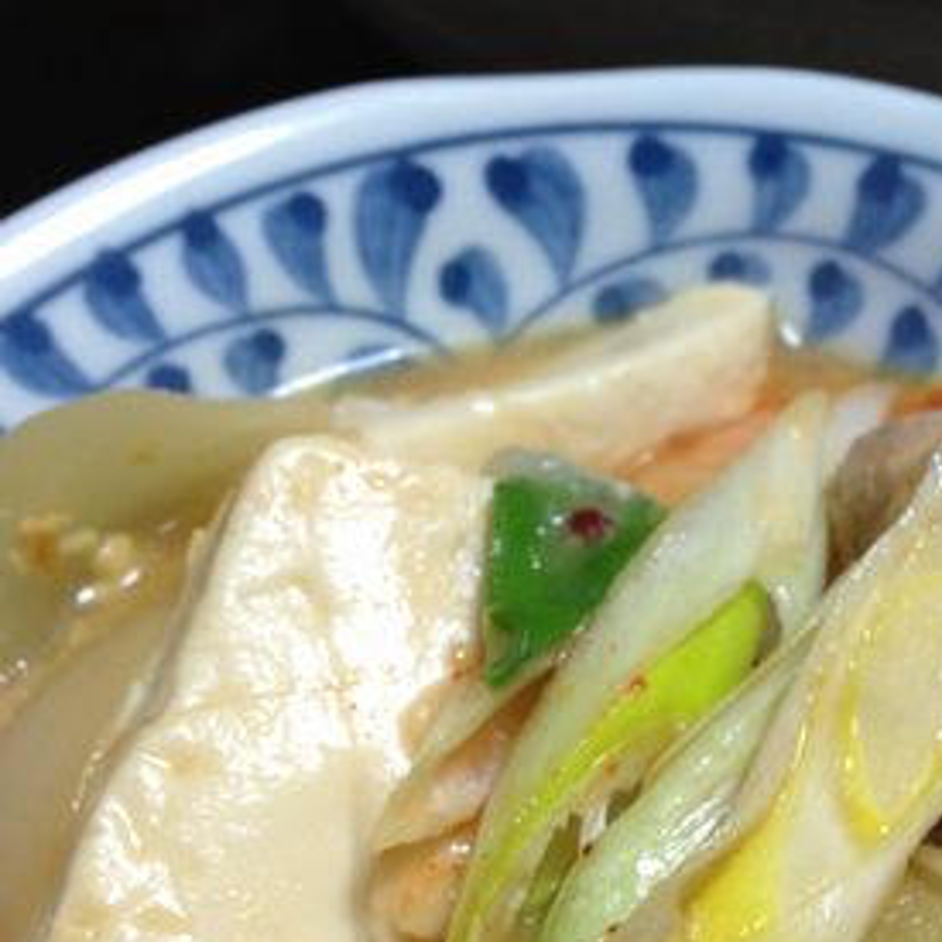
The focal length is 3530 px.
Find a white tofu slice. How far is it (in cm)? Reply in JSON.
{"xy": [590, 388], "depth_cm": 32.5}
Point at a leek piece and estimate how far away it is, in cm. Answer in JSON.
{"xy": [618, 717], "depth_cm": 28.3}
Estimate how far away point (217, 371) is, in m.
0.330
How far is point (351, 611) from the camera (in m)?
0.298
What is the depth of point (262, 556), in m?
0.296
